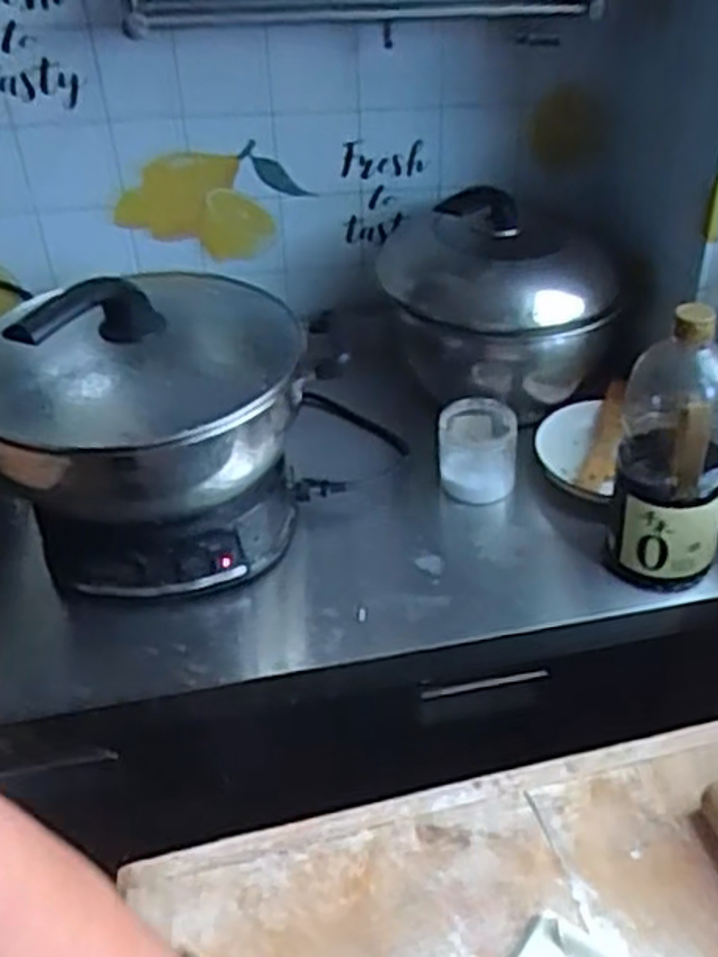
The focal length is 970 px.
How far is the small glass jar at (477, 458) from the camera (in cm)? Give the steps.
Opposite edges: (477, 397), (477, 505)
True size ≈ 12.0 cm
Apparent size = 505 - 397 = 108 px
Distance = focal length × true size / apparent size = 970 × 12.0 / 108 = 107.8 cm
